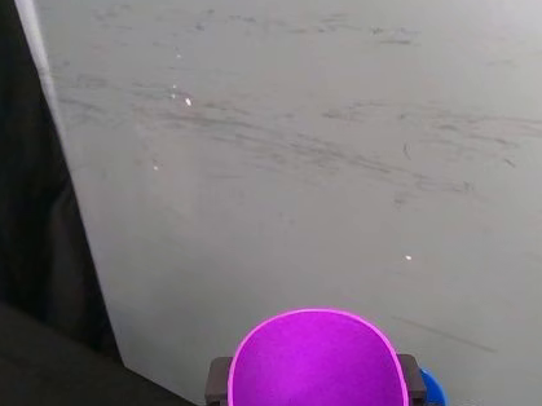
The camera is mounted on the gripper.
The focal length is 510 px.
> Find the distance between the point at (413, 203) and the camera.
54.4 cm
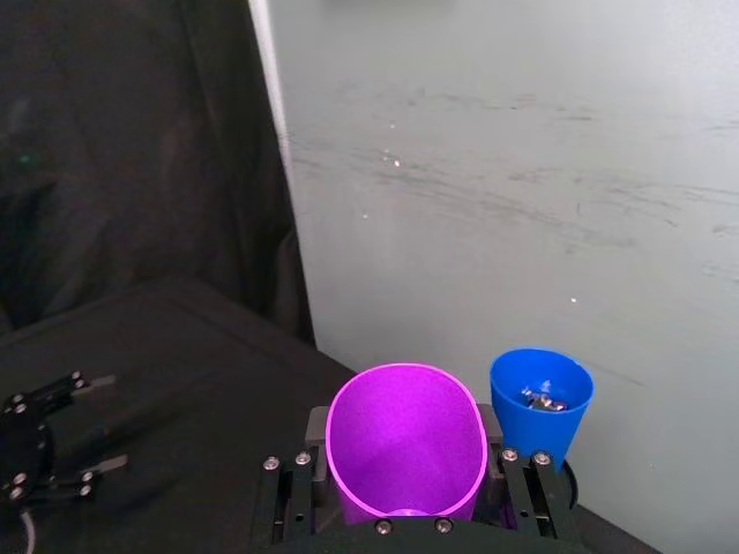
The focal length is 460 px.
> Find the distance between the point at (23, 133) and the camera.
63.3 cm
